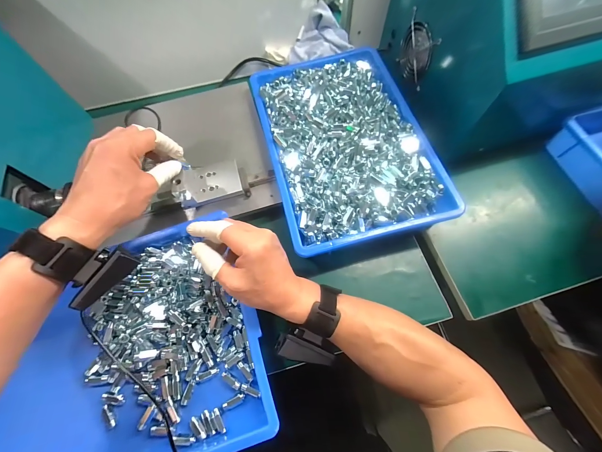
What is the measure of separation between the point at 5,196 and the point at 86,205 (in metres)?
0.149

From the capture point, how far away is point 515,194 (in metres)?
0.428

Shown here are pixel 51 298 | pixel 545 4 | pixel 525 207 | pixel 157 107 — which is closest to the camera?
pixel 51 298

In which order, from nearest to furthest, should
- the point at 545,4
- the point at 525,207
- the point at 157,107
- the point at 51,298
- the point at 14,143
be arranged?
1. the point at 51,298
2. the point at 545,4
3. the point at 14,143
4. the point at 525,207
5. the point at 157,107

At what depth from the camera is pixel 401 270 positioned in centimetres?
38.1

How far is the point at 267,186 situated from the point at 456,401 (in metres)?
0.368

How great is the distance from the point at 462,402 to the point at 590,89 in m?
0.549

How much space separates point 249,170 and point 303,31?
308mm

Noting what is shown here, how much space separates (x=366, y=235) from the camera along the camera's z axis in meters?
0.349

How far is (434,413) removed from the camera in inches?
11.38

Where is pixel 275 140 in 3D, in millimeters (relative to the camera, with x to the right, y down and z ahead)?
(-40, -138, 408)

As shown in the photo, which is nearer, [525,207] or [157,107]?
[525,207]

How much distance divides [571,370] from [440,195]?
56.7cm

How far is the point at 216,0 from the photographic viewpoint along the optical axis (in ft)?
1.621

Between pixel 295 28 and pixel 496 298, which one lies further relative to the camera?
pixel 295 28

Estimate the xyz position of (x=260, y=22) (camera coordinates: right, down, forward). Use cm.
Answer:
(-8.3, -41.6, 51.8)

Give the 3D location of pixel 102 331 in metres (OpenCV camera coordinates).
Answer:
(-0.272, 0.145, 0.349)

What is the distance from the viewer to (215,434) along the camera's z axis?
1.008ft

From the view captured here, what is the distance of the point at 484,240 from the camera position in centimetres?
40.2

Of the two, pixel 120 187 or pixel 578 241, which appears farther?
pixel 578 241

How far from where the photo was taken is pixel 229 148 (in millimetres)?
447

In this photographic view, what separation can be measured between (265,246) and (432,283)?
26.1cm

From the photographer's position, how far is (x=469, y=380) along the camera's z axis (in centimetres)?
27.8
